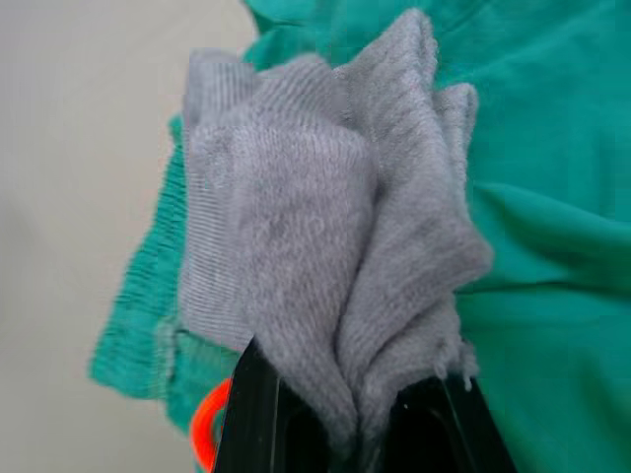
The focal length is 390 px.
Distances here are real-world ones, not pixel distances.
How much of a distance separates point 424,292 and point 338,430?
25mm

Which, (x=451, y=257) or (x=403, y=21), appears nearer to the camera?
(x=451, y=257)

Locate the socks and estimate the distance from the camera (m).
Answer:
[296, 227], 0.065 m

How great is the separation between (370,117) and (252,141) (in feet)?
0.111

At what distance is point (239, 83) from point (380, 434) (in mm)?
75

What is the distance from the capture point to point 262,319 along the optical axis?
6.0 cm

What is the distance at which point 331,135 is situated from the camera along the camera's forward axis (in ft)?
0.249

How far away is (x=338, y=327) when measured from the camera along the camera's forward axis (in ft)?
0.207

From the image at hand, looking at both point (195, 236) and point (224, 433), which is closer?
point (224, 433)

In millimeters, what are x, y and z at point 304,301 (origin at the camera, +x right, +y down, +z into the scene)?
(-2, 11, 61)

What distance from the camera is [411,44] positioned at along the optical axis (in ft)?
0.318

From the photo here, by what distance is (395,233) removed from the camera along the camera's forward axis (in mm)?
64

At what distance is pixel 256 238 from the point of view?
0.212 ft

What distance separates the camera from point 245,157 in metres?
0.073

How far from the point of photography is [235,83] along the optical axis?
8.6 cm

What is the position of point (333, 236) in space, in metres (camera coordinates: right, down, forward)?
(0.003, 0.001, 0.064)
